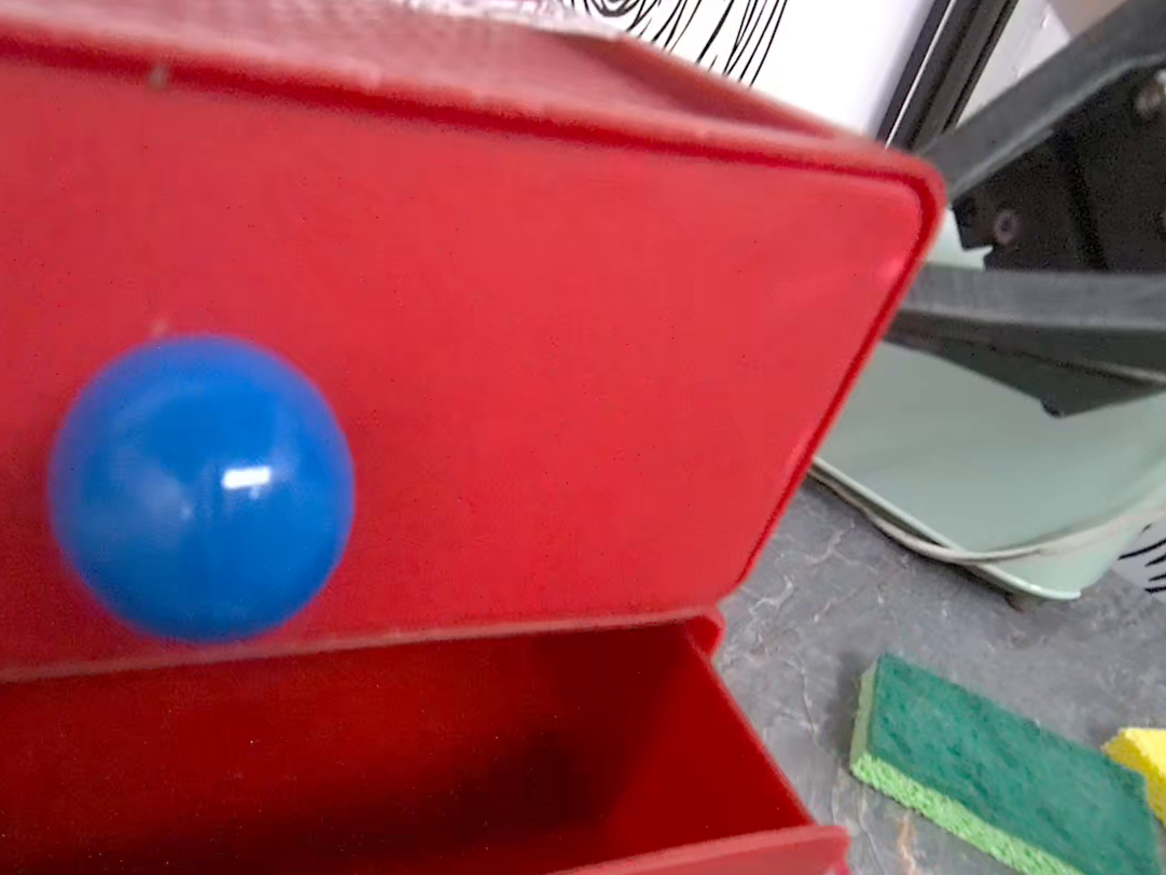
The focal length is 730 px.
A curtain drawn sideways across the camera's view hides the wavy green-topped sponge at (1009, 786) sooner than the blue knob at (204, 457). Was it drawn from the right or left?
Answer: right
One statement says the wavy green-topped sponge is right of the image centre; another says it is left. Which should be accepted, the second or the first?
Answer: the first
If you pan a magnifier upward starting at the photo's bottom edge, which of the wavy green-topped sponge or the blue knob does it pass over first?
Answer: the wavy green-topped sponge
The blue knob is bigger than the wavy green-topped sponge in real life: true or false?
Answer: false
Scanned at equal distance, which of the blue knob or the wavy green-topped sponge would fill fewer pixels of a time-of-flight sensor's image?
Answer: the blue knob
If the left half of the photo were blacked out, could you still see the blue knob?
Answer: no
